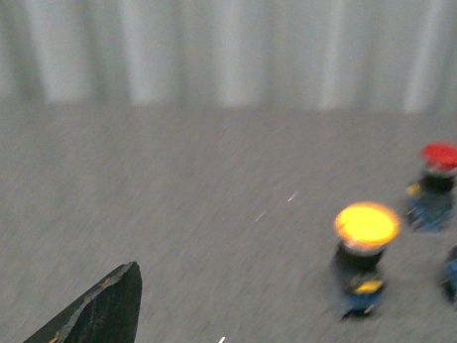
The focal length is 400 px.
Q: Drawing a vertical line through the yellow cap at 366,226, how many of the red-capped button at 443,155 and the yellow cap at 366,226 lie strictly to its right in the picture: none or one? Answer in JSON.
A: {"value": "one"}
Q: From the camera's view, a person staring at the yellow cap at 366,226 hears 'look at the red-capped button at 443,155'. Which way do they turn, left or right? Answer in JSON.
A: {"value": "right"}
